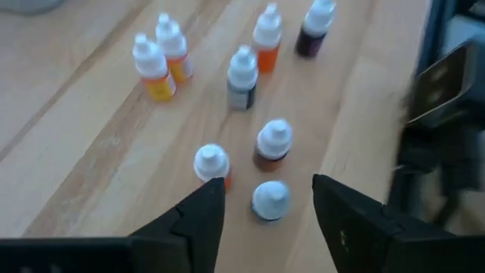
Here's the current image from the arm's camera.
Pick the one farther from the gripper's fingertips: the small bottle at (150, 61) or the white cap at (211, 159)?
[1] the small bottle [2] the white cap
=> 1
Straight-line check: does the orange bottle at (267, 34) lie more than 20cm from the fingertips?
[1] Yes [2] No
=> 2
